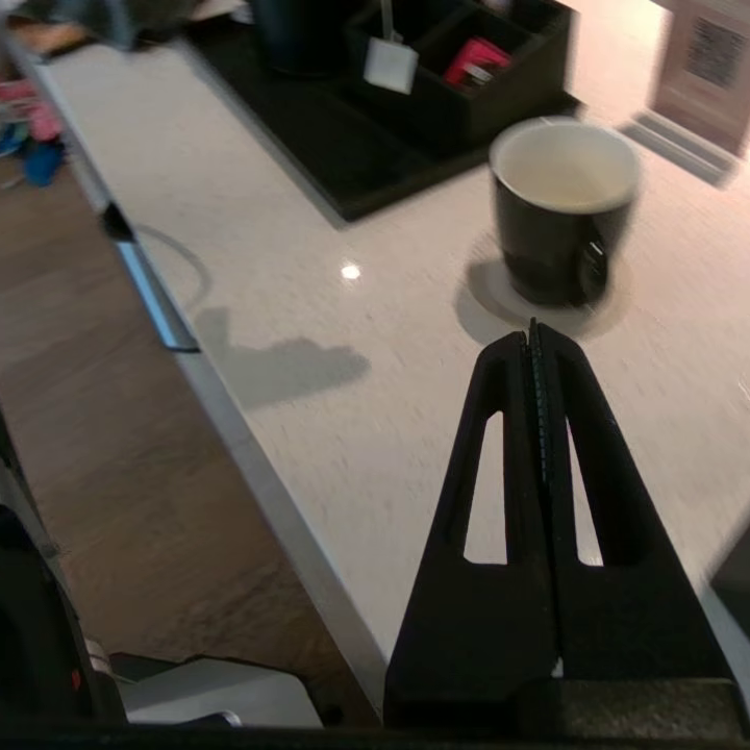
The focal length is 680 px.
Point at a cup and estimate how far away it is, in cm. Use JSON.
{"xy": [561, 159], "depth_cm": 43.6}
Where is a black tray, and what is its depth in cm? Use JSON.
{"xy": [368, 168], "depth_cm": 56.0}
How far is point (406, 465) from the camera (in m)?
0.394
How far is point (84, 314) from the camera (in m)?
1.742
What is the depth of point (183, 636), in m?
1.230
